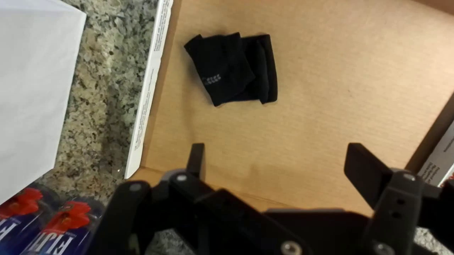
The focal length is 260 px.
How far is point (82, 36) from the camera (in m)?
0.320
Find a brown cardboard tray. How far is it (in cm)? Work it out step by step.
Position in the image: (319, 124)
Edge pixels: (155, 96), (440, 110)
Apparent size = sqrt((440 - 155)^2 + (110 - 96)^2) = 285 px
Actual size ≈ 38.4 cm
Depth = focal length * actual size / apparent size = 260 * 38.4 / 285 = 35.0 cm
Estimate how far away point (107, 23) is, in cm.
31.5
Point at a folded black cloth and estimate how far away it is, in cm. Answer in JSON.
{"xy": [227, 68], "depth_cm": 31.0}
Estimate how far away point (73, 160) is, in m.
0.384
